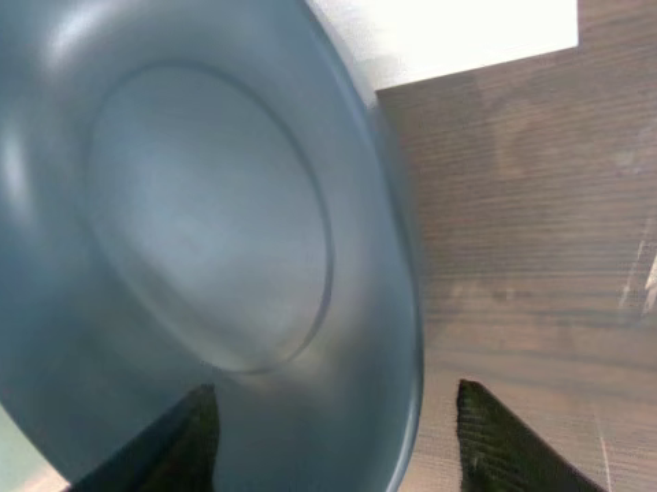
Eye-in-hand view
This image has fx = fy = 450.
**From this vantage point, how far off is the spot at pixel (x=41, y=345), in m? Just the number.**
0.189

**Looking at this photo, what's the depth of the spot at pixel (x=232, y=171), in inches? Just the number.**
5.9

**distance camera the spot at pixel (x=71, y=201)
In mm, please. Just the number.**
185

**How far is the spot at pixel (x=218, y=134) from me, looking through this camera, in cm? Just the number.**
14.9

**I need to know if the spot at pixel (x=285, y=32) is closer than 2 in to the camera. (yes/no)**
no

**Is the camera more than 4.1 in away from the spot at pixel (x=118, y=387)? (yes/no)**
yes

